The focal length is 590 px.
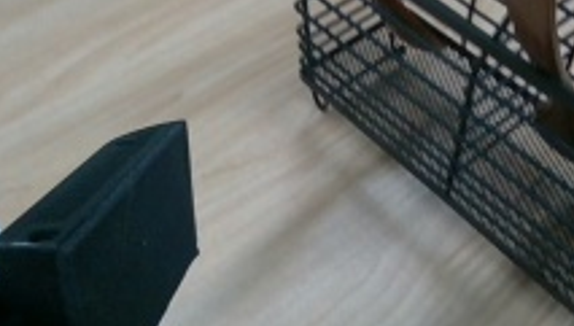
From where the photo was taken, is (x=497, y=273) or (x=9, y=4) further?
(x=9, y=4)

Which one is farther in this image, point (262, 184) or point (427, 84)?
point (427, 84)

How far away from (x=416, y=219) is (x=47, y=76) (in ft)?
0.759

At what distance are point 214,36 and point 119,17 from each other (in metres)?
0.066

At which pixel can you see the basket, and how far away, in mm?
[548, 84], 168 mm

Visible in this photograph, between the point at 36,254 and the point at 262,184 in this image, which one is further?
the point at 262,184

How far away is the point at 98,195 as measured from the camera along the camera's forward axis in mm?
78

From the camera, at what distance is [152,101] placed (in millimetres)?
345

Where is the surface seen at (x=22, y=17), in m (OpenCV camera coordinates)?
(-0.167, -0.094, 0.396)

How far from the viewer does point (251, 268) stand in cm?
27.8

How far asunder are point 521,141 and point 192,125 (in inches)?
7.16

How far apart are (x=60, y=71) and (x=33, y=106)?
0.028m

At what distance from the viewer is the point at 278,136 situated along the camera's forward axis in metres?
0.324

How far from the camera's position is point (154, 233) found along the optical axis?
0.292 feet

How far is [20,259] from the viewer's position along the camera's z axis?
0.067 m

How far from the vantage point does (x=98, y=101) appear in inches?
13.70

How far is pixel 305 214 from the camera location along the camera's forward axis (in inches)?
11.53

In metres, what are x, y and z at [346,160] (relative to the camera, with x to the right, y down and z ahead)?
(0.032, -0.002, 0.310)
